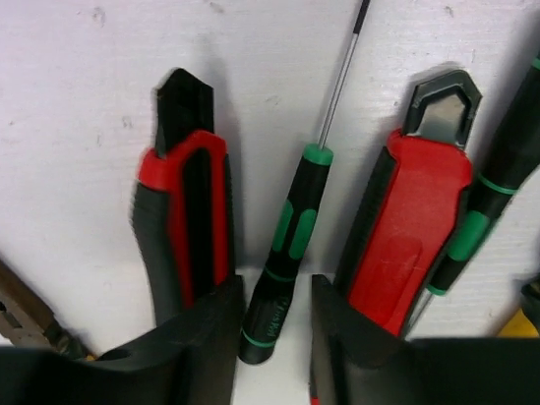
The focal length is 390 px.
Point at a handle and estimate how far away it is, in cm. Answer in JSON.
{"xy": [265, 318], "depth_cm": 15.0}
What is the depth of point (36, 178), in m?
0.14
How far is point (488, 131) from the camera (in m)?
0.12
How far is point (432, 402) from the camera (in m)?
0.03
